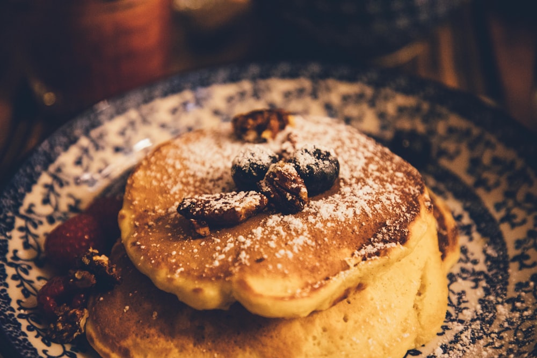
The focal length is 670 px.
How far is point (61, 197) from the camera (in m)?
0.29
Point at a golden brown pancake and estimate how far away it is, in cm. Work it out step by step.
Location: (274, 239)
Edges: (122, 230), (433, 217)
Size in the image = sqrt((433 - 122)^2 + (230 - 217)^2) = 311 px
Physical size: about 10.5 cm
Depth = focal length * physical size / size in the image = 670 * 10.5 / 311 = 22.6 cm
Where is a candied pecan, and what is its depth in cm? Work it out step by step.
Location: (221, 209)
Edges: (179, 213), (267, 202)
Size in the image = sqrt((267 - 179)^2 + (213 - 202)^2) = 89 px
Physical size: about 3.0 cm
Depth = focal length * physical size / size in the image = 670 * 3.0 / 89 = 22.6 cm
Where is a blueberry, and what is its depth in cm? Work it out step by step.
Location: (316, 168)
Edges: (300, 148), (331, 187)
Size in the image = sqrt((331 - 300)^2 + (187 - 148)^2) = 50 px
Physical size: about 1.7 cm
Depth = focal length * physical size / size in the image = 670 * 1.7 / 50 = 22.8 cm
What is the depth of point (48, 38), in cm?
32.2
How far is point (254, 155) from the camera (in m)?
0.24
